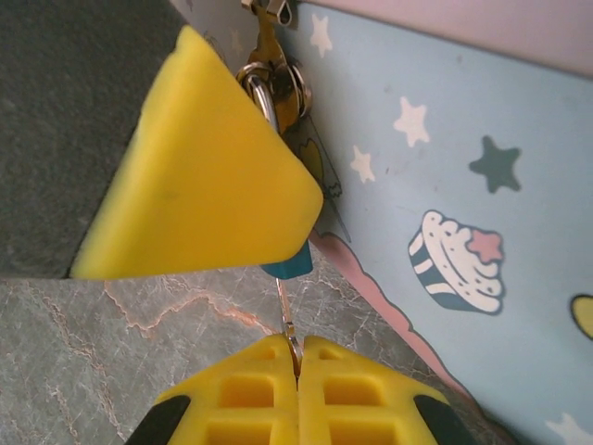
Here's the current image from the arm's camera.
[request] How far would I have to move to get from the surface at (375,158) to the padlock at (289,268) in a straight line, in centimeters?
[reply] 3.0
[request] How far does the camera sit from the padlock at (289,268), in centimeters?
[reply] 8.0
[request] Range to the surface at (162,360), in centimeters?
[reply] 19.3
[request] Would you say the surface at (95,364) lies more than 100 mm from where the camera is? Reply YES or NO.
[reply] YES
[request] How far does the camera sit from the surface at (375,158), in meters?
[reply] 0.069
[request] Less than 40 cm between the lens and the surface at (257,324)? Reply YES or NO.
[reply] YES
